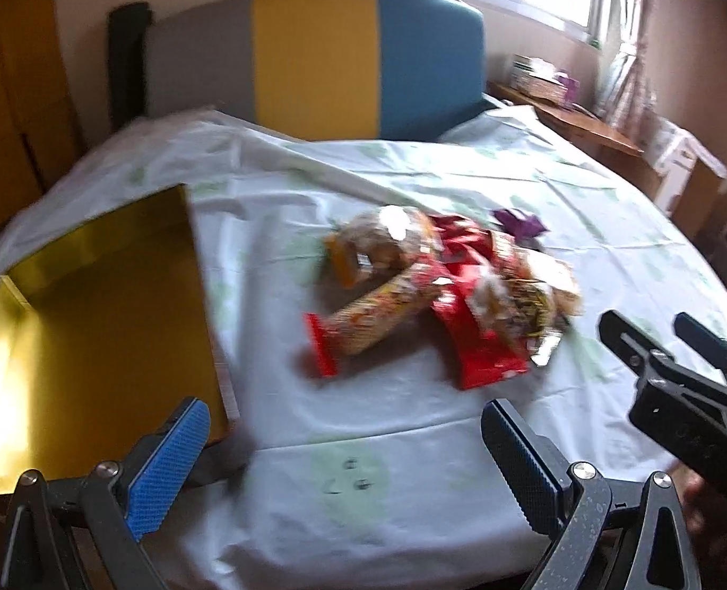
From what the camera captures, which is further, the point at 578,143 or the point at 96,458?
the point at 578,143

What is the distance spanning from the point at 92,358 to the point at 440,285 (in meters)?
0.29

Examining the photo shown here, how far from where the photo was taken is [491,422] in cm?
9.8

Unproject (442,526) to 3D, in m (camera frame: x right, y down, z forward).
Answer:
(0.048, 0.132, 0.148)

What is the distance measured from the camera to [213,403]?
0.637 feet

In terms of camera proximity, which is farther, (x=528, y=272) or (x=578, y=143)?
(x=578, y=143)

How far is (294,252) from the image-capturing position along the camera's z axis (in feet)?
0.96

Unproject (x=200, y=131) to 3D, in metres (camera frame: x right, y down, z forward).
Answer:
(-0.301, -0.312, 0.501)

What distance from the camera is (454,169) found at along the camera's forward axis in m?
0.45

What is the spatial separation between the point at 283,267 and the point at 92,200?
0.40 metres

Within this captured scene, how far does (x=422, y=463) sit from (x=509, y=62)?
5.163 ft

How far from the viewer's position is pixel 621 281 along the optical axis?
31.7 centimetres

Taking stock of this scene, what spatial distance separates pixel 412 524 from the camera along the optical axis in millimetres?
149

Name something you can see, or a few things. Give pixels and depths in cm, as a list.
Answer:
- open gold-lined rectangular tin [83,337]: 21.6 cm

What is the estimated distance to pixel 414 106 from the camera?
89.7 centimetres

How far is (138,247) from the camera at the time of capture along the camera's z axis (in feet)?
0.97

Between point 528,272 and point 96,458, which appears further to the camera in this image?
point 528,272

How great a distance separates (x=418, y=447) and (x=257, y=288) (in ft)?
0.59
